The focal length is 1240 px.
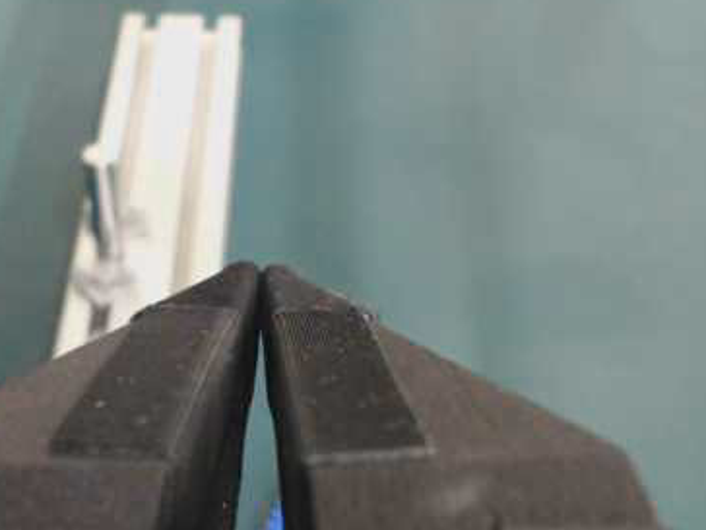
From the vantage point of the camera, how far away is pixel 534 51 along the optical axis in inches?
23.48

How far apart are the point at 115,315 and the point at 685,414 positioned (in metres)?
0.207

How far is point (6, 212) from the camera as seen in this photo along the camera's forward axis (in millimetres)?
496

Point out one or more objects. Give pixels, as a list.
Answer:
- rail (171, 156)

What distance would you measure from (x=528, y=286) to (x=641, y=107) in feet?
0.445

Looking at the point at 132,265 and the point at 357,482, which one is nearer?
the point at 357,482

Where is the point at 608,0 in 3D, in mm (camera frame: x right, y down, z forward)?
(130, -135, 634)

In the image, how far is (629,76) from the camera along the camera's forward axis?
58.7cm

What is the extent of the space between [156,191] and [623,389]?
0.648ft

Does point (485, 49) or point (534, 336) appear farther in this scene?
point (485, 49)

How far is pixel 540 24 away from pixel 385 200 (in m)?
0.160

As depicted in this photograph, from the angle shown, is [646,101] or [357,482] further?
[646,101]

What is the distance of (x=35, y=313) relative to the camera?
453mm

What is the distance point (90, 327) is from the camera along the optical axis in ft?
1.461

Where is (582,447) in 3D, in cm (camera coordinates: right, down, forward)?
(1.8, 1.4, 9.9)

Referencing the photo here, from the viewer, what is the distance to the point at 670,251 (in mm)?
502

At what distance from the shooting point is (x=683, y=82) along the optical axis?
23.11 inches

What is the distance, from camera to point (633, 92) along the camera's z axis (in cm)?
57.8
